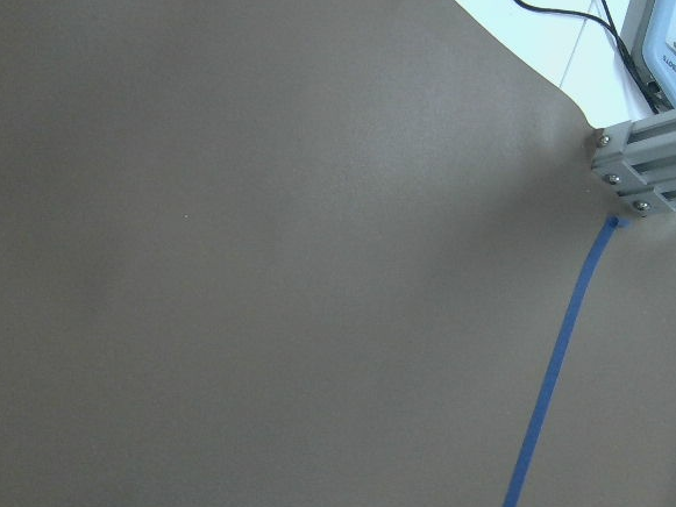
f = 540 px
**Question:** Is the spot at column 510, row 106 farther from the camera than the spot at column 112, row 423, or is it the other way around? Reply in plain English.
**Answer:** My answer is the spot at column 510, row 106.

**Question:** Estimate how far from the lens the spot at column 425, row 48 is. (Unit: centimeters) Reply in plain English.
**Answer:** Its depth is about 30.9 cm.

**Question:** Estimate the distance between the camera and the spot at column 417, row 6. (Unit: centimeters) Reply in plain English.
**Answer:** The spot at column 417, row 6 sits about 30.9 cm away.

